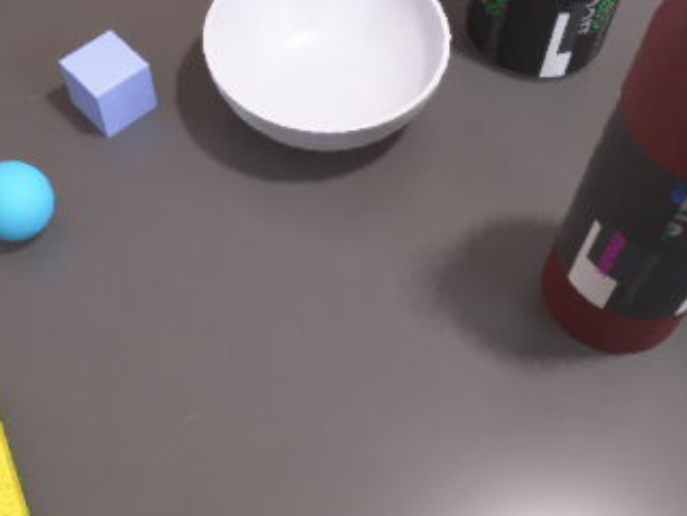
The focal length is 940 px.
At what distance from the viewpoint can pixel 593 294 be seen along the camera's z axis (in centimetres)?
45.8

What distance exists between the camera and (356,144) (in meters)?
0.516

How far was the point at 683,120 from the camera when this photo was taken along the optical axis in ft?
1.136

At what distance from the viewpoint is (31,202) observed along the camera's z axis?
0.489m

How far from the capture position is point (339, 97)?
0.570 metres

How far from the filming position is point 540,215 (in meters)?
0.537

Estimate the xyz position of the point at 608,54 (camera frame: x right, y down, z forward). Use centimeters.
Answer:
(16.8, -12.9, 60.1)

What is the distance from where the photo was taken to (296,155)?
55.3cm

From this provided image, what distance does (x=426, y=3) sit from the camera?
552mm

